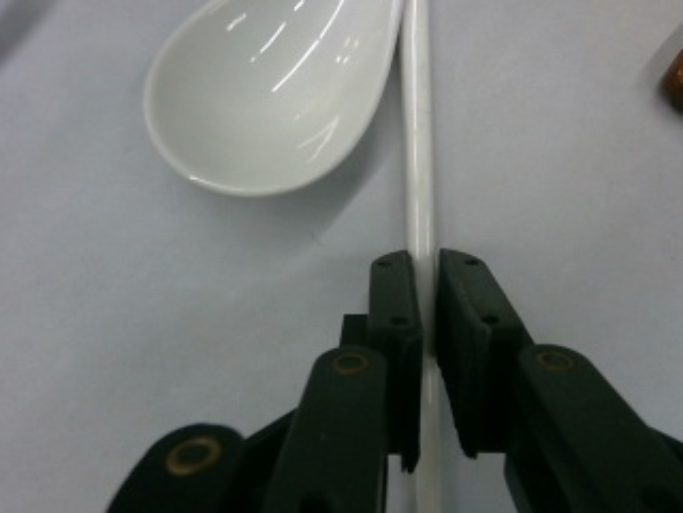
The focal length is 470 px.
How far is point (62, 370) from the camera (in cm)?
10.6
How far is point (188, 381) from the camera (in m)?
0.108
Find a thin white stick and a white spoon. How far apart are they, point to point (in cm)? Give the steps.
Thin white stick: pixel (415, 30), depth ≈ 10.8 cm
White spoon: pixel (267, 73), depth ≈ 10.3 cm
Offset in the image plane ≈ 3.5 cm
Depth offset = 10.8 - 10.3 = 0.5 cm
Distance = sqrt(offset in the image plane^2 + depth offset^2) = sqrt(3.5^2 + 0.5^2) = 3.5 cm
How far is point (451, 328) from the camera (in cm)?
8.3
